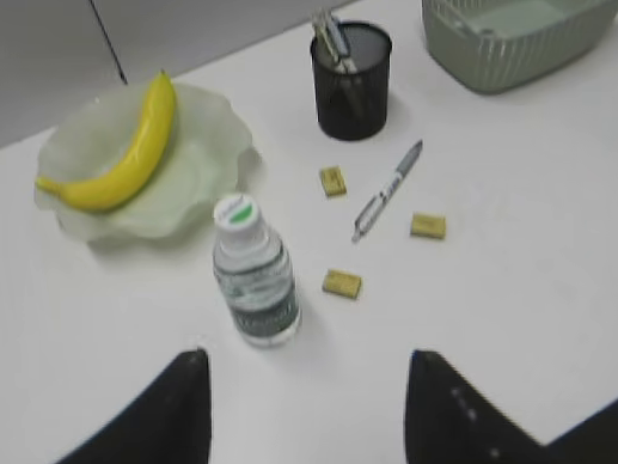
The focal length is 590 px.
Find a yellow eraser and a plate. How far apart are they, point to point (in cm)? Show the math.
Yellow eraser: pixel (338, 282), depth ~ 52.9 cm
Plate: pixel (195, 172), depth ~ 63.9 cm
Gap across the image ~ 18.4 cm
Depth gap = 63.9 - 52.9 = 11.0 cm
Total distance = sqrt(gap across the image**2 + depth gap**2) = sqrt(18.4**2 + 11.0**2) = 21.4 cm
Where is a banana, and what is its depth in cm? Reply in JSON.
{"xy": [103, 193], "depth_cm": 58.9}
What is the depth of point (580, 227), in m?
0.551
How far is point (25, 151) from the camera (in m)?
0.683
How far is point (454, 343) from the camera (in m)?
0.497
